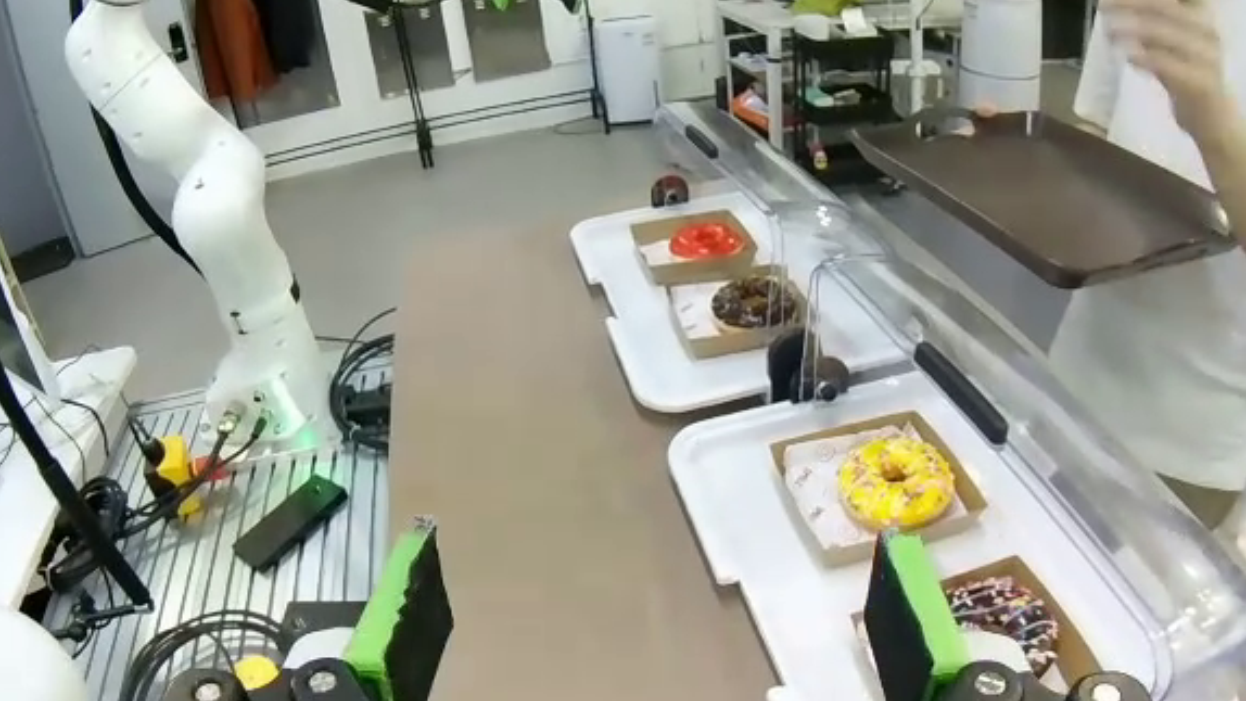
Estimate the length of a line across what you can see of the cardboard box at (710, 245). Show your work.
True size ≈ 14.3 cm
Edge pixels: (638, 256), (754, 240)
Apparent size = √((754 - 638)² + (256 - 240)²) = 117 px
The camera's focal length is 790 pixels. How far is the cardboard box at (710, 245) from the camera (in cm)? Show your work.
Depth = focal length × true size / apparent size = 790 × 14.3 / 117 = 96.6 cm
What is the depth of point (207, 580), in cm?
75.8
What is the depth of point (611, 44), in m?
3.72
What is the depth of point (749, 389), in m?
0.70
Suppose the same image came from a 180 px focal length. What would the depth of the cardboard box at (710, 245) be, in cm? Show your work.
Depth = focal length × true size / apparent size = 180 × 14.3 / 117 = 22.0 cm
